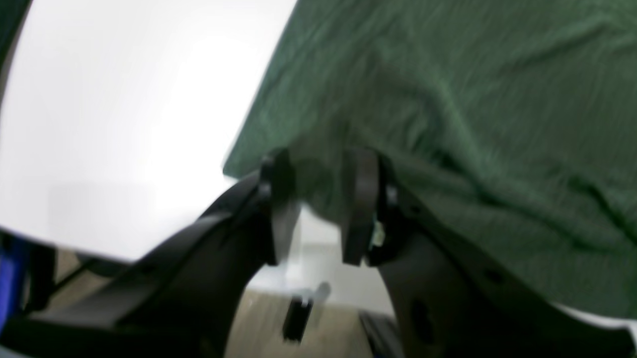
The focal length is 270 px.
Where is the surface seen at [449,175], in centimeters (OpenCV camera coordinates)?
(8.2, -0.2, 16.8)

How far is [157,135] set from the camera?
14.9 cm

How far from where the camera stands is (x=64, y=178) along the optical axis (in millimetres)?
146

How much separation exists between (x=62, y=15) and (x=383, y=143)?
17.7 cm

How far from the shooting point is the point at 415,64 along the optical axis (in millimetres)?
161

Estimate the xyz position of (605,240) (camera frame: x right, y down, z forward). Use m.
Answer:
(0.198, 0.042, 0.180)

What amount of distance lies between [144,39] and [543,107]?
9.51 inches

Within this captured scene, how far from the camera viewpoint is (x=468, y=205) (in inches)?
6.72

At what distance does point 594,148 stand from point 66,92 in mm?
322

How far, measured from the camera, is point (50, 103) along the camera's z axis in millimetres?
140

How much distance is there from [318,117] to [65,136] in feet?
0.435

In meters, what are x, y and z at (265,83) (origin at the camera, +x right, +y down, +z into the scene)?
(-0.029, -0.053, 0.153)

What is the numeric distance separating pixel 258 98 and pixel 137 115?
0.210ft

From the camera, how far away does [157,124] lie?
149 mm

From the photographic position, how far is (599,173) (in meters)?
0.181

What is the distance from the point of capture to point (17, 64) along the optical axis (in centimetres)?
13.5

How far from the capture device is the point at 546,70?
0.174 m

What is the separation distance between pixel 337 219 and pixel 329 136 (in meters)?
0.050
